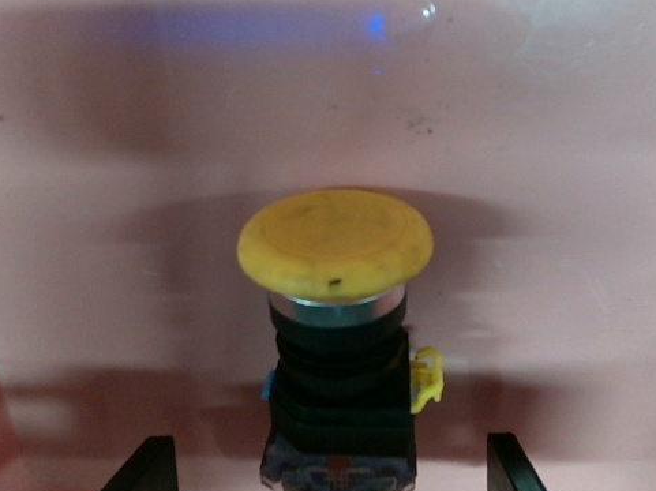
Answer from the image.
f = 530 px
Q1. Relative to the gripper's current aim, how far over and up or down is the button @ 336,332 in cm? No need to be exact.
A1. Right: 0 centimeters / up: 5 centimeters.

Q2. From this vantage point, how far off is the button @ 336,332 in cm? No need to be exact.
A2. 10 centimeters.

